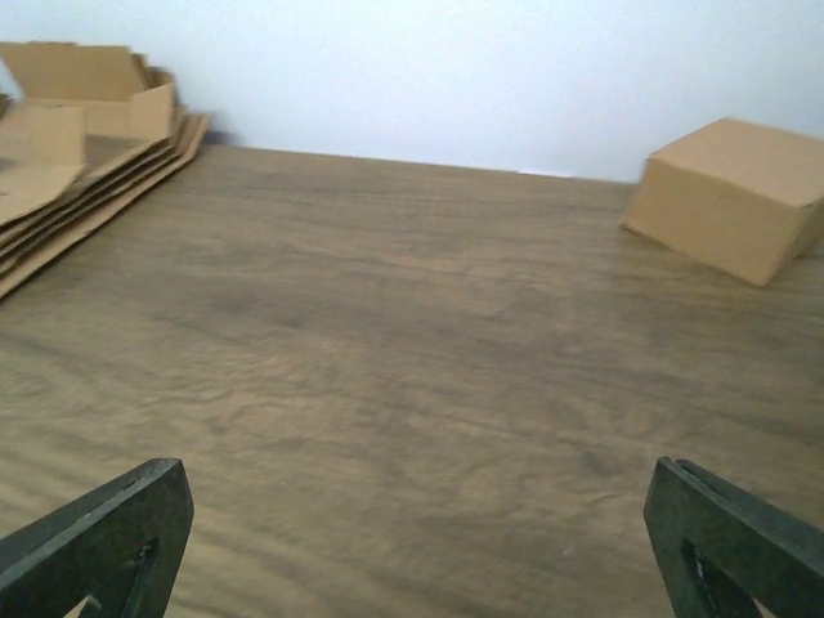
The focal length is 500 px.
Determine if the box at column 730, row 196 is positioned left of the end effector.
Nope
How far must the end effector move forward until its tips are level with the box at column 730, row 196? Tell me briefly.
Roughly 24.8 cm.
